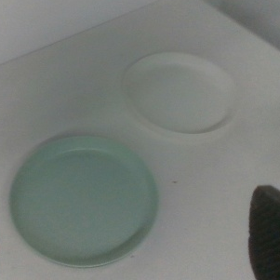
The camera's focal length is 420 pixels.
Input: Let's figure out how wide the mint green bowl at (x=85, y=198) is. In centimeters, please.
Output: 18.3 cm.
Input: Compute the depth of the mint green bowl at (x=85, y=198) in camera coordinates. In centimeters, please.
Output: 54.6 cm.
